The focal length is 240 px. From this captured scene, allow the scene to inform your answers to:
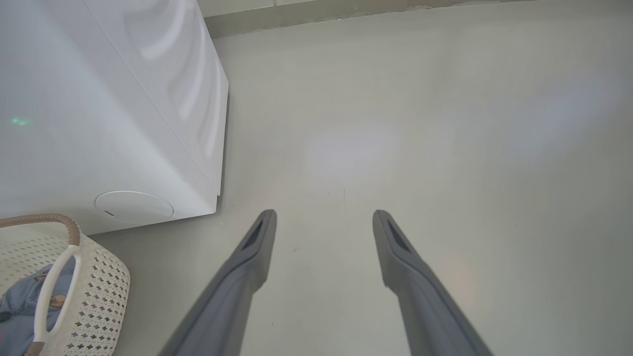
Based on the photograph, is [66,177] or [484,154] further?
[484,154]

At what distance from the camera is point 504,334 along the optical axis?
11.89 inches

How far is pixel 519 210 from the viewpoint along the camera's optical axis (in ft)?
1.301

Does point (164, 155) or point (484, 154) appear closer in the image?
point (164, 155)

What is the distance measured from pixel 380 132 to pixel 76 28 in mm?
477

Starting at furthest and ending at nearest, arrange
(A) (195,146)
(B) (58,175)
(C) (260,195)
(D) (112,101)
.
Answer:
(C) (260,195), (A) (195,146), (B) (58,175), (D) (112,101)

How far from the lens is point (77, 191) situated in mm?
321

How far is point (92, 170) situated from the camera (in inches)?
11.66

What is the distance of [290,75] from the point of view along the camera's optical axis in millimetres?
681

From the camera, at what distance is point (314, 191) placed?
456mm

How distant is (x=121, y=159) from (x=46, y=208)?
183 mm

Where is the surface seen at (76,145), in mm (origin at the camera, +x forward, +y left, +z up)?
(261, 264, 34)

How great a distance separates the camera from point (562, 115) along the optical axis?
50.8 centimetres

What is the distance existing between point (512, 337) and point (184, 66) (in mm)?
608

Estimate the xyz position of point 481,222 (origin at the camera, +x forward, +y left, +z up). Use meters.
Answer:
(0.391, -0.268, -0.075)

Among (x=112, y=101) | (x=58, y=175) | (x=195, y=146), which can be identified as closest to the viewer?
(x=112, y=101)

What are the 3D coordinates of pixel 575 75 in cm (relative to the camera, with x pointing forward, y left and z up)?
(57.9, -65.0, 25.1)

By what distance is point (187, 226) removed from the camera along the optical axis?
17.20 inches

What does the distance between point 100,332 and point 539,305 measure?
58.7 centimetres

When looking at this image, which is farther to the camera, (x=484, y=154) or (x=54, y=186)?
(x=484, y=154)

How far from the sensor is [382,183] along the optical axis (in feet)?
1.482

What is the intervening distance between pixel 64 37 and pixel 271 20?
2.524ft

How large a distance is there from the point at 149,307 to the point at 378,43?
0.835 m
